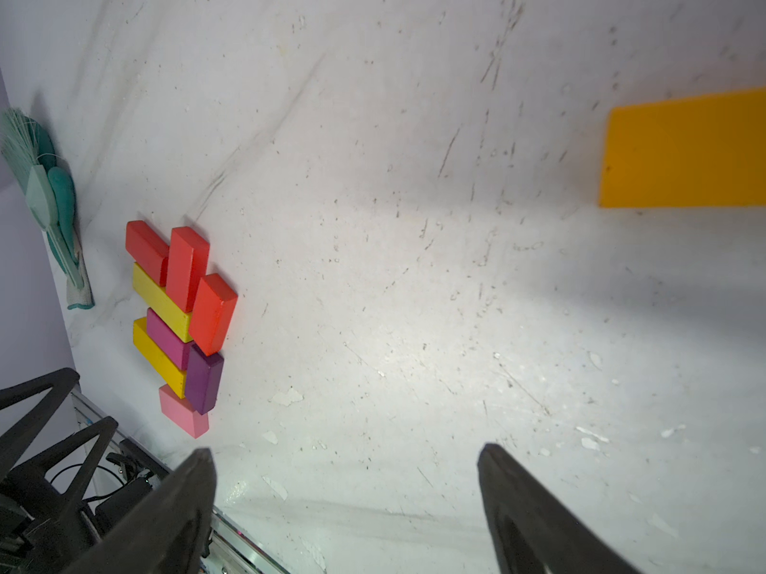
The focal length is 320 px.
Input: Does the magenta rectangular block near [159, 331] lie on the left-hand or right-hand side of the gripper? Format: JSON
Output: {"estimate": "left"}
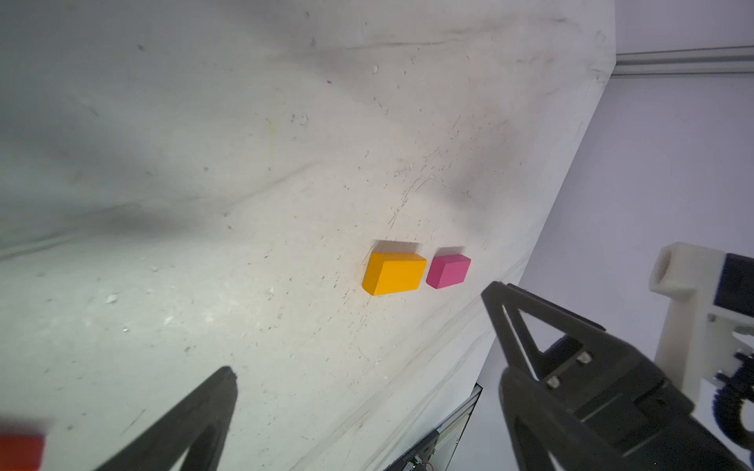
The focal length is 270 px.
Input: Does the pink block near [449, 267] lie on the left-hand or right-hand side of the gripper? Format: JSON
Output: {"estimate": "right"}
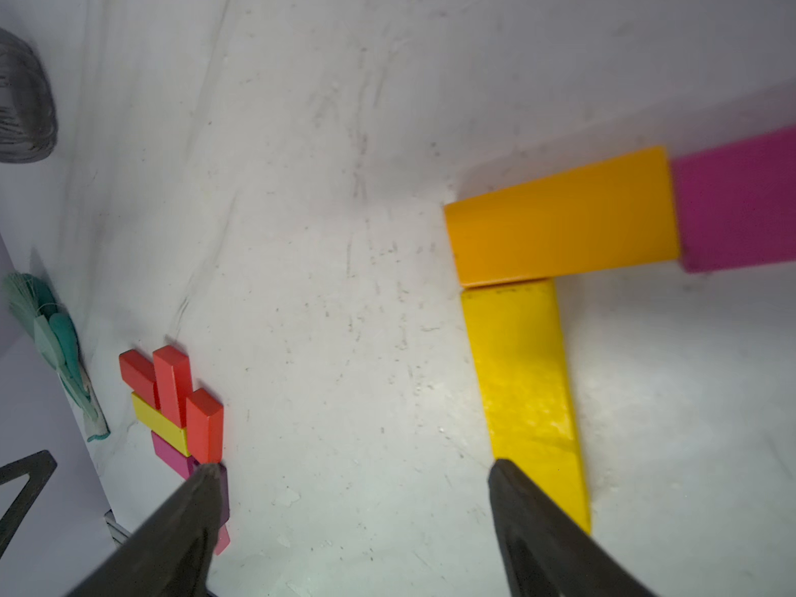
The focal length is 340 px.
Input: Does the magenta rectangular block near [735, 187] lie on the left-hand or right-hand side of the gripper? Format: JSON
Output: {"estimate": "right"}
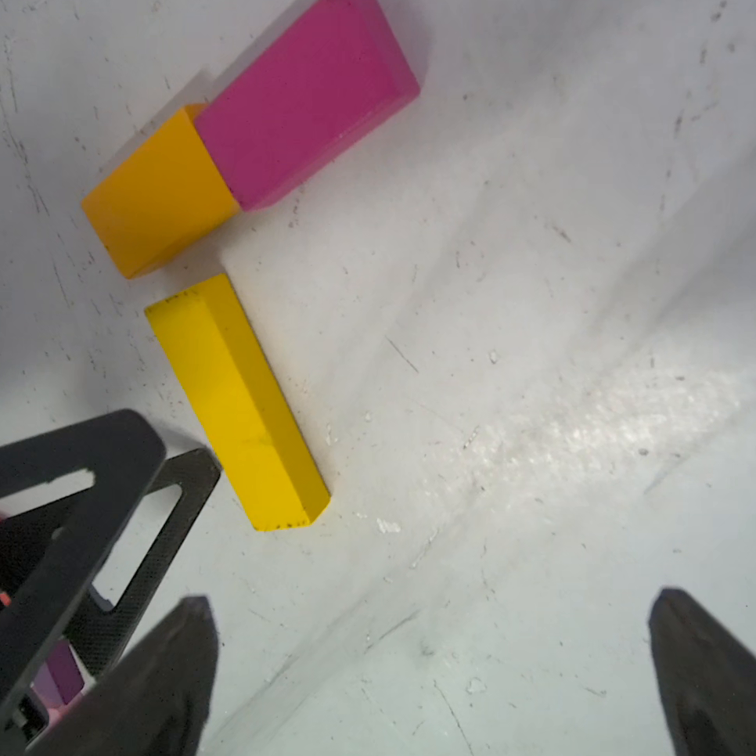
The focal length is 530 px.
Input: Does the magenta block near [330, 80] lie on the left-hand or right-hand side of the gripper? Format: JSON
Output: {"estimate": "left"}
